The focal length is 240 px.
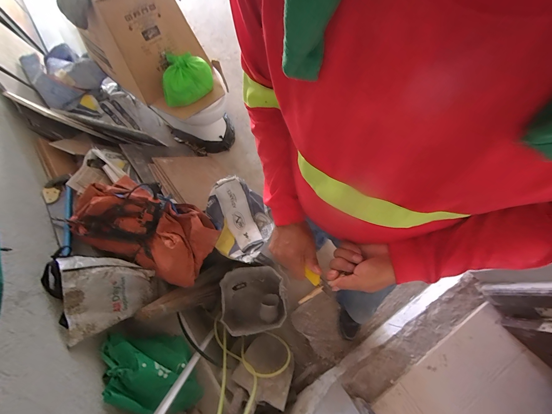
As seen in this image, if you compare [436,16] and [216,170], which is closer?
[436,16]

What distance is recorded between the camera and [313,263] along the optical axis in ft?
1.371

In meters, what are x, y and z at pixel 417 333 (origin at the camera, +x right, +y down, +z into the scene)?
(0.608, 0.544, 1.012)

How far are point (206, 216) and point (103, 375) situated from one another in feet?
2.087

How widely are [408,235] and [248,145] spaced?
158.0cm

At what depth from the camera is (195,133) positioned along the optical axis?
145.2 centimetres

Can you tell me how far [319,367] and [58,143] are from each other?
1738mm

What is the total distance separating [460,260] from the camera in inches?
12.03

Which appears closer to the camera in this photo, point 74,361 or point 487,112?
point 487,112

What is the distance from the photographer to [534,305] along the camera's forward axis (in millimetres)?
858

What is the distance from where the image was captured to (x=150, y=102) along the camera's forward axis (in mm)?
1228

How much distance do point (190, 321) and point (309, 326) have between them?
597 mm

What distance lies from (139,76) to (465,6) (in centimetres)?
138.1

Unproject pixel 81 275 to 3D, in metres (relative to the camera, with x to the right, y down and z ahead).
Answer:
(-0.664, 0.234, 0.804)

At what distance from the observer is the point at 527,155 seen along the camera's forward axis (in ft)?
0.540

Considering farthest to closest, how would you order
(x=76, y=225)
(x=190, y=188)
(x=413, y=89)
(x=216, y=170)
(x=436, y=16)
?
(x=216, y=170) > (x=190, y=188) > (x=76, y=225) > (x=413, y=89) > (x=436, y=16)

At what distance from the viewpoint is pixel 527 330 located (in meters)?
0.894

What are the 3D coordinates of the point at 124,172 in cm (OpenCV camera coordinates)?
(-80.0, -18.1, 124.2)

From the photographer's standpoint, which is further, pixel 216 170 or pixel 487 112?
pixel 216 170

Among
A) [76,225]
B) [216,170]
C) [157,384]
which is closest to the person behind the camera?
[157,384]

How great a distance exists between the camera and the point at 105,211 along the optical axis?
0.959 m

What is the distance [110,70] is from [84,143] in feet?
1.549

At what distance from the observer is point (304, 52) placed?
187 millimetres
